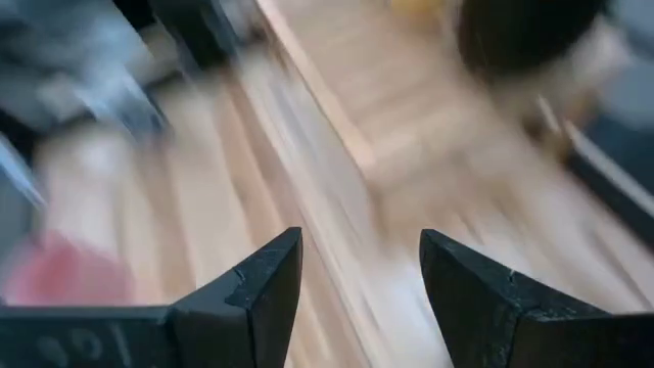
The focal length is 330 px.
> I'd like the distance from the camera to point x=310, y=333. Give it in cm.
Roughly 37.7 centimetres.
> What depth would a depth sensor at the camera report for point x=404, y=336 (cm)?
About 35.7 centimetres from the camera.
> Give me the range from the camera to point x=118, y=166. Give it in cm.
Point x=118, y=166 sits about 58.0 centimetres away.
> Range to point x=499, y=202 (cm)?
The depth is 41.2 centimetres.
> Please determine how far apart point x=118, y=166 and point x=259, y=225 are. Give it in cm.
About 31.0 centimetres apart.
